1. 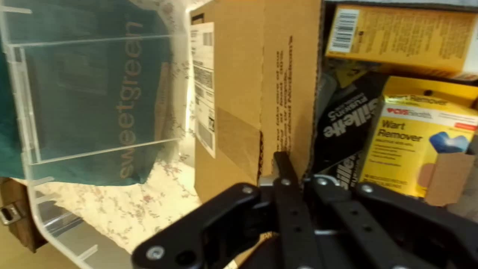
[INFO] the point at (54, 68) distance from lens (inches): 14.5
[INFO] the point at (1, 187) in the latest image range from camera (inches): 69.2
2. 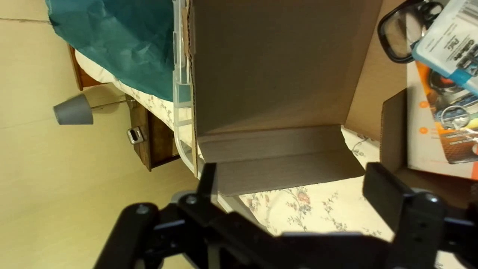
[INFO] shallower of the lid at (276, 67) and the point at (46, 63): lid at (276, 67)
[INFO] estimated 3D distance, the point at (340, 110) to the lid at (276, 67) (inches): 5.4
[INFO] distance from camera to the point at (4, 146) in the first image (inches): 15.0
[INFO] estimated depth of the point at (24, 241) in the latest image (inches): 76.1
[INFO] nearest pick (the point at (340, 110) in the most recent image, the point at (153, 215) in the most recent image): point at (153, 215) in the most recent image
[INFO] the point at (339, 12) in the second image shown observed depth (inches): 12.3
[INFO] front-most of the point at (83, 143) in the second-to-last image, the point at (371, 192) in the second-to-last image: point at (371, 192) in the second-to-last image
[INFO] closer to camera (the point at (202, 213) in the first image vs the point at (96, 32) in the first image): point at (202, 213) in the first image
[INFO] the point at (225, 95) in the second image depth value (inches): 13.2
